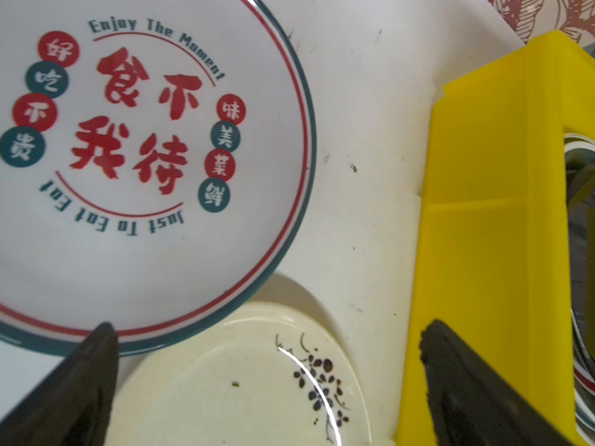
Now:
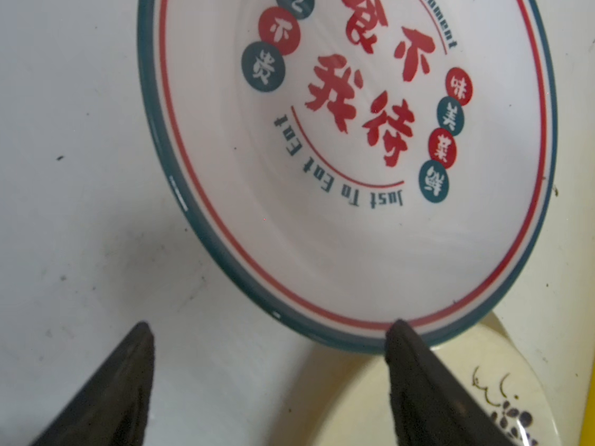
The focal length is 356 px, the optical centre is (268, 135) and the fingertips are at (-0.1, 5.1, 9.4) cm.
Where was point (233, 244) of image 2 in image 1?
[1, 310]
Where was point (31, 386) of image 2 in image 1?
out of view
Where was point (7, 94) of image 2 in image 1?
out of view
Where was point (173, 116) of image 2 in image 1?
out of view
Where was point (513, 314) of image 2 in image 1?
[320, 281]
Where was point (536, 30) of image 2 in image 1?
[287, 50]
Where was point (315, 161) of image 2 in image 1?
[87, 209]
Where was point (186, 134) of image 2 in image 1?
out of view
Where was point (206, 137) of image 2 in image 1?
out of view
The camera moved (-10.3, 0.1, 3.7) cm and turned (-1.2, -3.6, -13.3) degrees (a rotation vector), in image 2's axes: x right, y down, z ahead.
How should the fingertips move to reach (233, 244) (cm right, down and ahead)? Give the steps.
In image 1: (1, 310)
Lens distortion: small
With the camera's turn undone = (1, 310) rotated by (1.2, 3.6, 13.3) degrees = (6, 233)
Parallax in x = 6 - 233 = -227 px
Pixels from centre = 6 - 268 = -262 px
Depth = (focal length * move right - pixels from centre * move ahead) / parallax = (356 * (-10.3) - (-262) * 3.7) / (-227) = (-3666.8 - (-969.4)) / (-227) = -2697.4 / (-227) = 11.9 cm
Right of the camera: about -1.2 cm
Down from the camera: about 3.4 cm
Offset = (right, down, depth) - fingertips = (-1.2, 3.4, 11.9) - (-0.1, 5.1, 9.4) = (-1.1, -1.7, 2.5) cm
Between the fingers? no
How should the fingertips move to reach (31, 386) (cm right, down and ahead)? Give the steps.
In image 1: out of view, so can't triangulate
Estimated depth: about 10.1 cm
Right of the camera: about -6.7 cm
Down from the camera: about 6.7 cm
Offset = (right, down, depth) - fingertips = (-6.7, 6.7, 10.1) - (-0.1, 5.1, 9.4) = (-6.6, 1.6, 0.7) cm
Between the fingers? no
